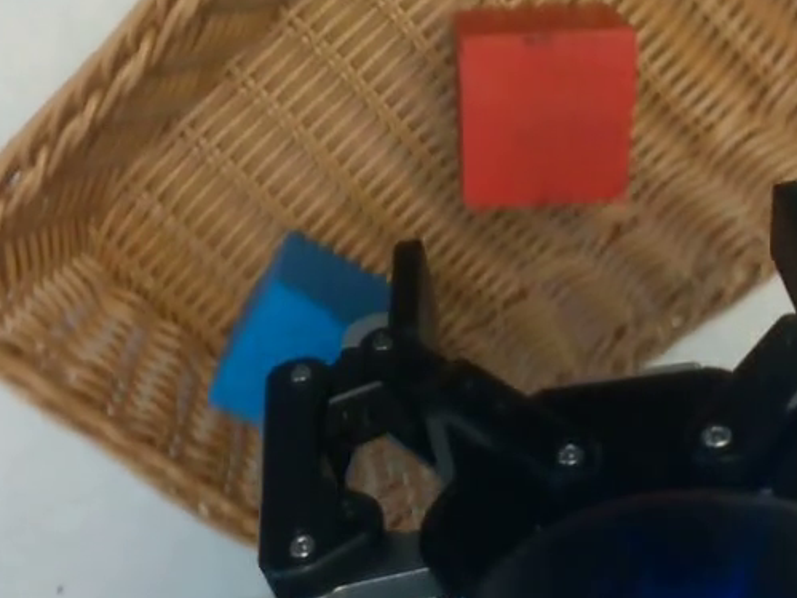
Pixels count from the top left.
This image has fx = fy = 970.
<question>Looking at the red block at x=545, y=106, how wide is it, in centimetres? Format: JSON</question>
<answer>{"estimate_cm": 5.0}</answer>
